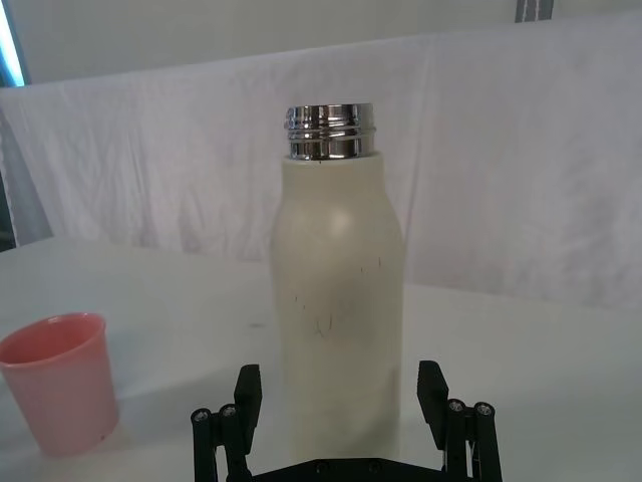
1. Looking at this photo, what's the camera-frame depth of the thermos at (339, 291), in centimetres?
Approx. 17.3 cm
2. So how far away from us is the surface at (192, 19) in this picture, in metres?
Approx. 0.889 m
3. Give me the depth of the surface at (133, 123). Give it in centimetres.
Approx. 72.8 cm
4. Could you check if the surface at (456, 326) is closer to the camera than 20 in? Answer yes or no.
Yes
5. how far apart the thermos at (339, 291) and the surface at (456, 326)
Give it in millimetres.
Approx. 282 mm
